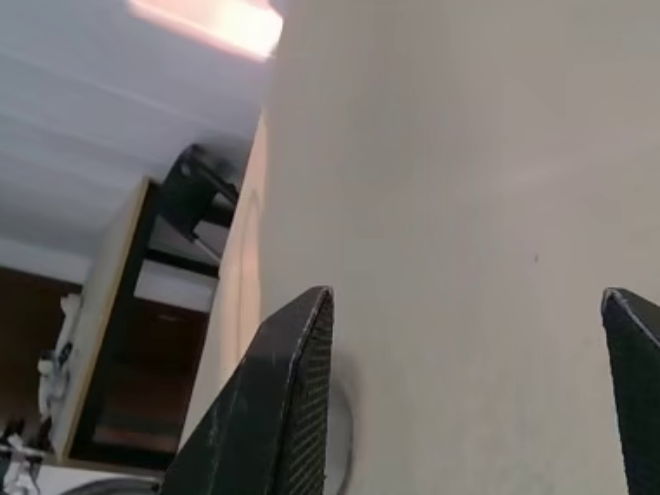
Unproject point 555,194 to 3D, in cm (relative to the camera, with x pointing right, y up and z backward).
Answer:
(10.8, 2.5, -31.7)

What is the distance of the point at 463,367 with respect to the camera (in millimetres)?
341

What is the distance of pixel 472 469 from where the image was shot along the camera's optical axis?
0.31 m

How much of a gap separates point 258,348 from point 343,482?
34.8 cm

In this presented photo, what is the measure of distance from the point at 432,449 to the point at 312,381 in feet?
0.90

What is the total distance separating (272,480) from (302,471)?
1.0 centimetres

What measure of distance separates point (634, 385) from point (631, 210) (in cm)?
20.5

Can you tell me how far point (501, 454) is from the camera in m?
0.30

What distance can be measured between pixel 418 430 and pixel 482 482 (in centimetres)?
5.9

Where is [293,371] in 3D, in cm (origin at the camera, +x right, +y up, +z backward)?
(-0.4, -1.4, -8.0)

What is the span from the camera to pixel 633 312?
0.09 meters

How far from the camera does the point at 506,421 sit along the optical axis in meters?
0.30

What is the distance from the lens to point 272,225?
2.316 feet

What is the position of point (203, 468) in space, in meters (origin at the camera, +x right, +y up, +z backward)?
(-0.012, -0.022, -0.070)

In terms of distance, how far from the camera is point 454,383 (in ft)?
1.13

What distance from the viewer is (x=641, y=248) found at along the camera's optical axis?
0.26 metres

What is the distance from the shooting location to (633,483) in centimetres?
8.7

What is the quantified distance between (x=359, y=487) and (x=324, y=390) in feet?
1.04
